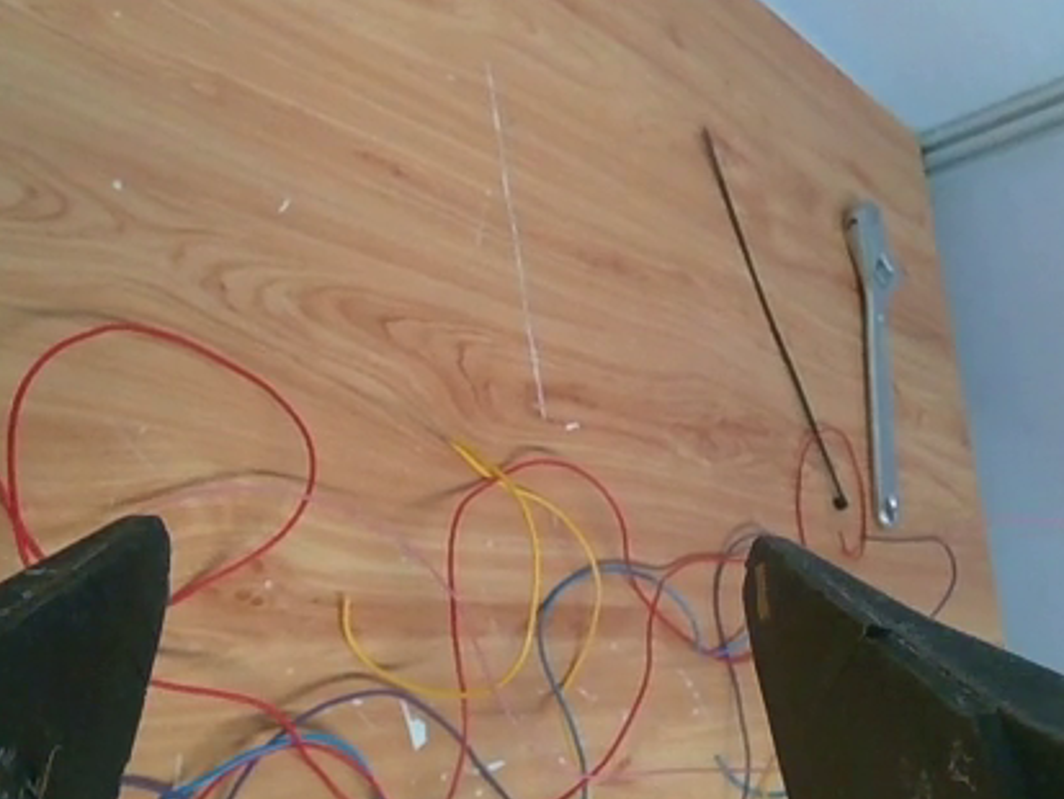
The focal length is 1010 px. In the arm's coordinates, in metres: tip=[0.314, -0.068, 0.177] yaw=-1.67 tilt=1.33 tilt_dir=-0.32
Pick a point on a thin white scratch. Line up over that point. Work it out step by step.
Thin white scratch: pixel (488, 65)
Spot straight below the gripper: (35, 655)
Error right in the image ≈ 0.156 m
Error up in the image ≈ 0.288 m
Image right, in the arm's axes = (cos(yaw), sin(yaw)) = (cos(-1.67), sin(-1.67)) = (-0.099, -0.995)
Image up, in the arm's axes = (-sin(yaw), cos(yaw)) = (0.995, -0.099)
Move = error right * image right + error up * image up = 0.156 * (-0.099, -0.995) + 0.288 * (0.995, -0.099) = (0.271, -0.184) m
Goal = tip + move = (0.314, -0.068) + (0.271, -0.184) = (0.585, -0.252) m
Length of the move = sqrt(0.271^2 + (-0.184)^2) = 0.328 m
Lined up before the move (within 0.02 m)? 0.328 >= 0.02, so no
